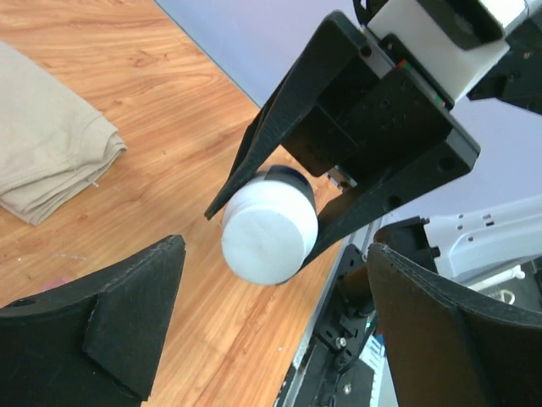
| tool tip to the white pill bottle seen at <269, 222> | 1.3 centimetres |
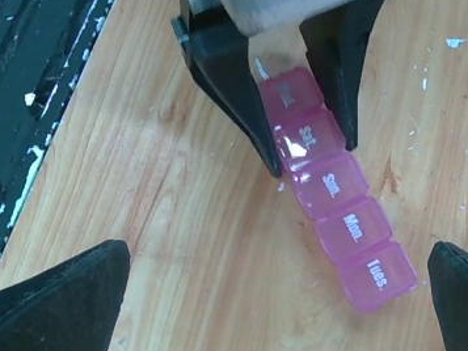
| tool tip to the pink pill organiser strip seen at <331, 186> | 14.1 centimetres |
